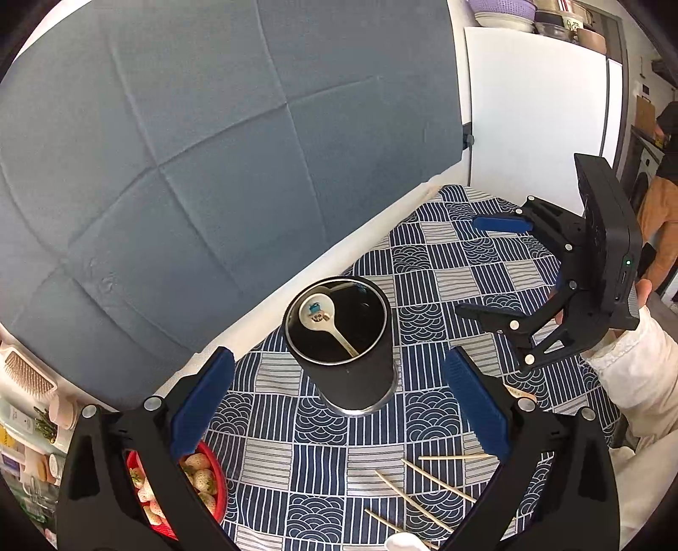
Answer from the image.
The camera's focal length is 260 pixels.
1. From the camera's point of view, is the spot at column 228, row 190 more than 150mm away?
Yep
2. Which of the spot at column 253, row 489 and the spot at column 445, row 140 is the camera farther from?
The spot at column 445, row 140
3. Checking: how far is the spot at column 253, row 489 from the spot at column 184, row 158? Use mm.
457mm
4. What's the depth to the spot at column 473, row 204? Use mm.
584mm
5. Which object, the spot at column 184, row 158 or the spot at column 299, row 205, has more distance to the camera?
The spot at column 299, row 205
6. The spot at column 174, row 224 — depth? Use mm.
304mm
